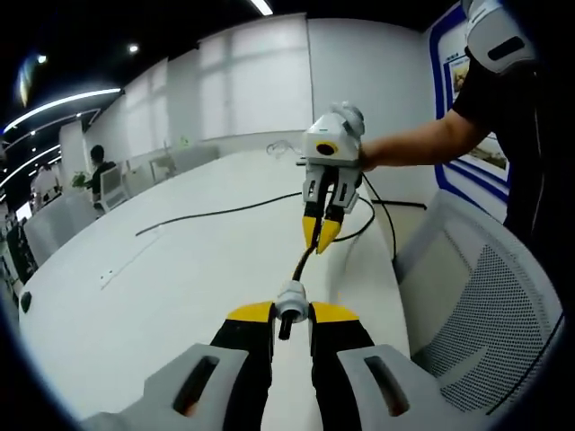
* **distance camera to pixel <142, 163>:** 2.64 m
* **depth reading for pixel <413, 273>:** 0.27 m
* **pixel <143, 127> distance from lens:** 2.54 m
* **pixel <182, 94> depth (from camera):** 2.18 m
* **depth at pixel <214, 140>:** 2.45 m
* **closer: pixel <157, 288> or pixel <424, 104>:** Pixel <157, 288>
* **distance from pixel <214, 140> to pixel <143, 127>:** 1.84 m
